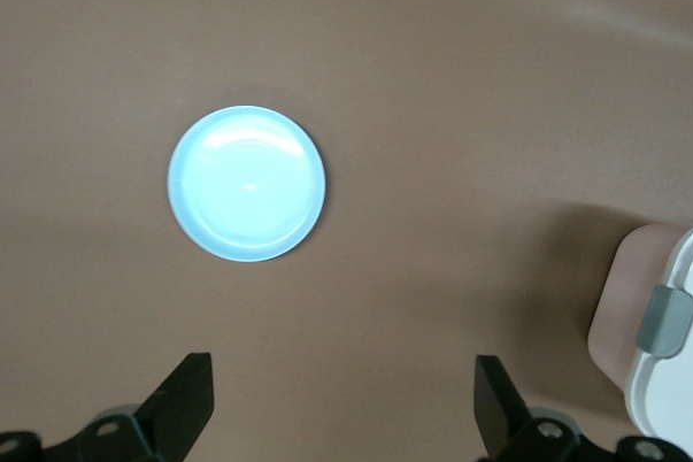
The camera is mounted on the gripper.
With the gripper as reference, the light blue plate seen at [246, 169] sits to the left.
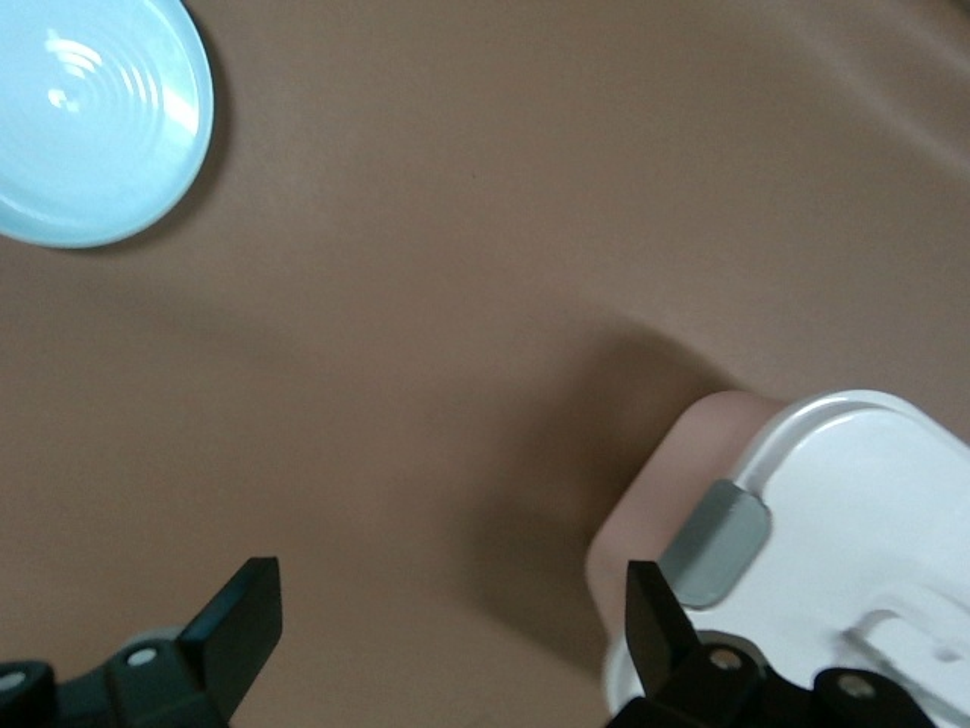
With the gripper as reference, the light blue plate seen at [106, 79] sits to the left.
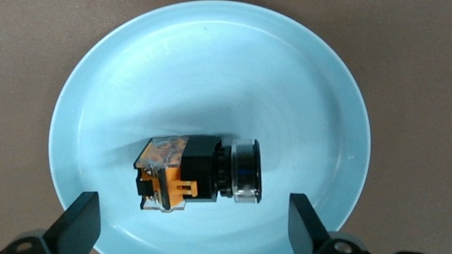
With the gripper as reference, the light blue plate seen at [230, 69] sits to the right.
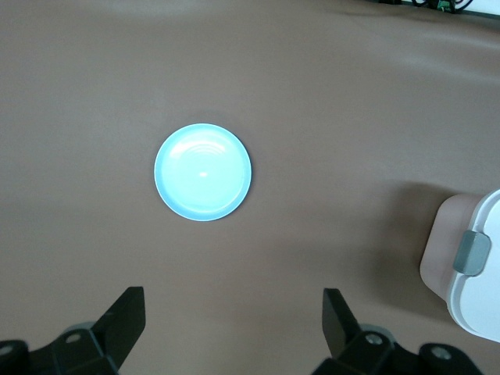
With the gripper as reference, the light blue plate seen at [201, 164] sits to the left.
